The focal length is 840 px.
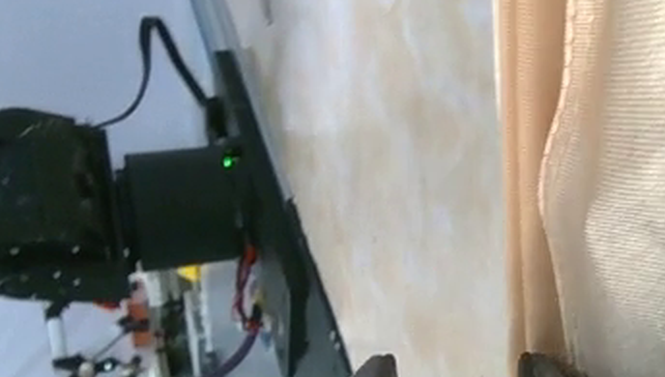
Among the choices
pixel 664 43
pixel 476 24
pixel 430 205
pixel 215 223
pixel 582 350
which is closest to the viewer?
pixel 664 43

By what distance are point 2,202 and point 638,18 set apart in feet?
1.159

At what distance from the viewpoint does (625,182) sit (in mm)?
108

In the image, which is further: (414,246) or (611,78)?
(414,246)

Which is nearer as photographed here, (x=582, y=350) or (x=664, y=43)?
(x=664, y=43)

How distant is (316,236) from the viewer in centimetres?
36.2

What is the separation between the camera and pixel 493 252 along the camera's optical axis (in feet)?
0.587

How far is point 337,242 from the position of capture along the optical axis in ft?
1.069

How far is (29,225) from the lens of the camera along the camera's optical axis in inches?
15.74

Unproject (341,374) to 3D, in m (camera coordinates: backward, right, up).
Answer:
(-0.342, 0.004, -0.076)

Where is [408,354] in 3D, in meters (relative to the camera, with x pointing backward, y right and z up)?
(-0.253, 0.024, -0.051)

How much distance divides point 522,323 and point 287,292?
252 millimetres

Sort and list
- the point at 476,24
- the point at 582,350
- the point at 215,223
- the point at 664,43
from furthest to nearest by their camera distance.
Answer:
the point at 215,223
the point at 476,24
the point at 582,350
the point at 664,43

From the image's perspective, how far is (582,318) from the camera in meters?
0.123

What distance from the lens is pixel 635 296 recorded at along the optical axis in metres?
0.109

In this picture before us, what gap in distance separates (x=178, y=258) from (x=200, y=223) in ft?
0.073

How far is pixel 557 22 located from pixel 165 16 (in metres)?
0.651

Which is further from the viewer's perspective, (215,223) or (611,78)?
(215,223)

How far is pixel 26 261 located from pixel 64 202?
32 millimetres

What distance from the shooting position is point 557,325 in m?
0.136

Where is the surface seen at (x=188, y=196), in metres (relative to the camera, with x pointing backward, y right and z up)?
(-0.440, -0.070, -0.005)

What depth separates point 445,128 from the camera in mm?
197
